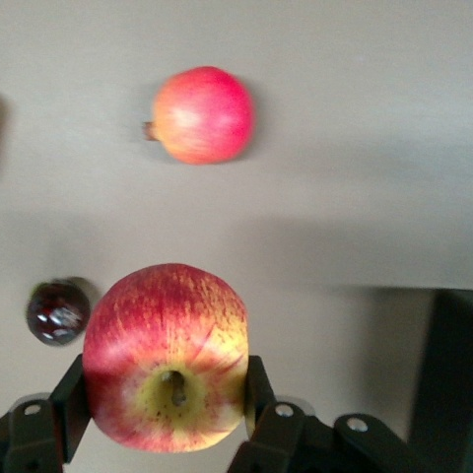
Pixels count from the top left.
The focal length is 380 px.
Would light from a torch held at the round red fruit at x=201, y=115 have to travel right or left across the picture to reach the small dark red fruit at x=56, y=311?
a) left b) right
a
Moving the center of a region of interest from the round red fruit at x=201, y=115 over to the small dark red fruit at x=56, y=311, is the horizontal move to the right or left?
a) left b) right
a
If this image were a map with north pointing down, which of the round red fruit at x=201, y=115 or the small dark red fruit at x=56, y=311 would lie further north?
a) the round red fruit b) the small dark red fruit
b
If a horizontal line swept up the image from its bottom edge, which would it touch first, the round red fruit at x=201, y=115 or the small dark red fruit at x=56, y=311?
a) the round red fruit b) the small dark red fruit
b
